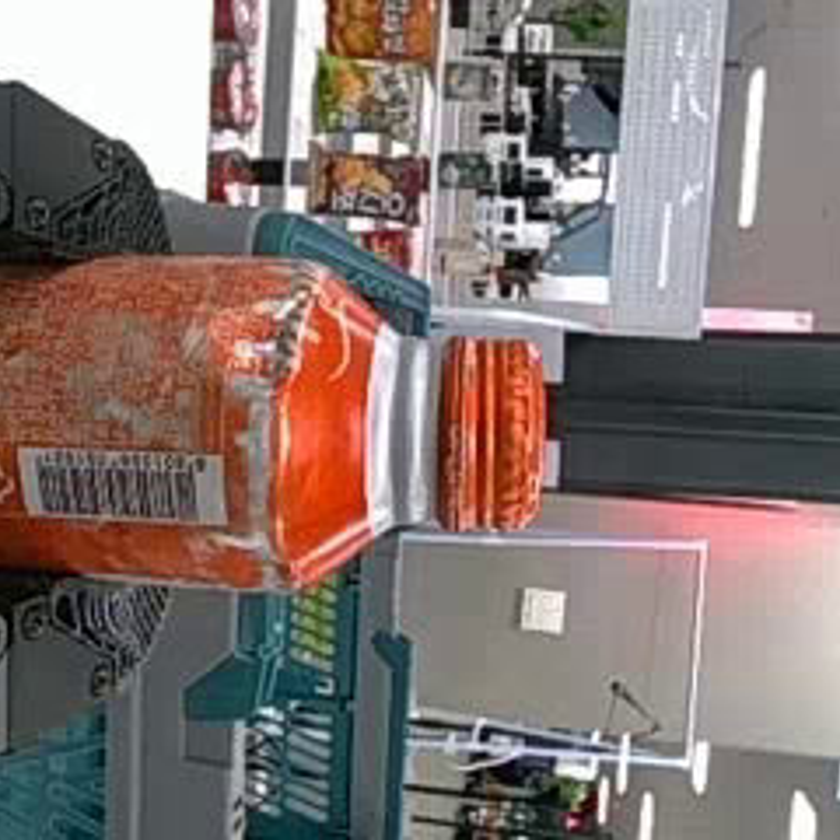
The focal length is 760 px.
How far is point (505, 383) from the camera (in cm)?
14.6
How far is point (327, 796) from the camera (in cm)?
58.4
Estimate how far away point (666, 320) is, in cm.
158.0
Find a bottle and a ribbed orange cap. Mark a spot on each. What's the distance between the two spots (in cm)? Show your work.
Bottle: pixel (138, 418), depth: about 12.4 cm
Ribbed orange cap: pixel (491, 393), depth: about 14.6 cm
Difference in the image plane: about 6.0 cm
Depth difference = 14.6 - 12.4 = 2.2 cm
Total distance = sqrt(difference in the image plane^2 + depth difference^2) = sqrt(6.0^2 + 2.2^2) = 6.4 cm
